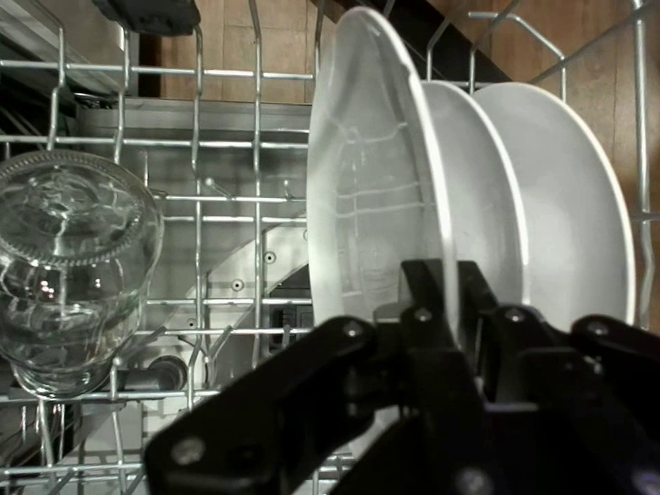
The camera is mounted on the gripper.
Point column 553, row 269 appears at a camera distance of 20 centimetres.
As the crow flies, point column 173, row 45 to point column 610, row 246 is 92 centimetres.
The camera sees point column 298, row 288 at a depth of 39 centimetres.
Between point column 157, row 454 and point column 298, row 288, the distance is 31 centimetres.
